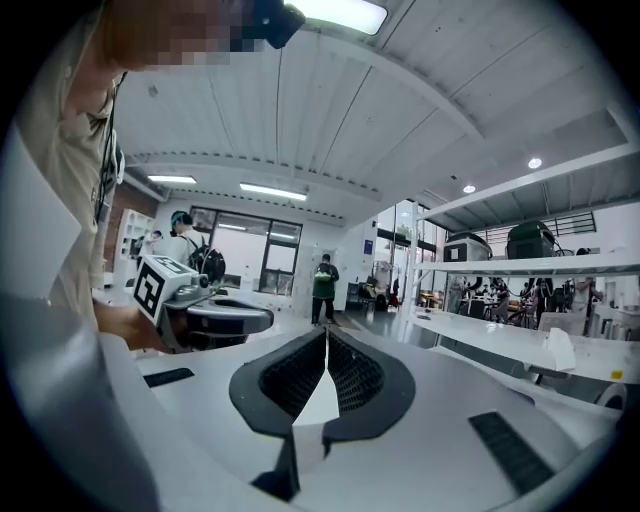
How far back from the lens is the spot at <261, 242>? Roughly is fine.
4.3 m
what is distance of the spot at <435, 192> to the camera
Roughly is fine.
5.2 m
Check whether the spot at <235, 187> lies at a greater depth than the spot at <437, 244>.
No
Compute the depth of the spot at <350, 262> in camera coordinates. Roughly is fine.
4.7 m
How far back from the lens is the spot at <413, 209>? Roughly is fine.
1.3 m
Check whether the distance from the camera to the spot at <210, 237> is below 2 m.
No
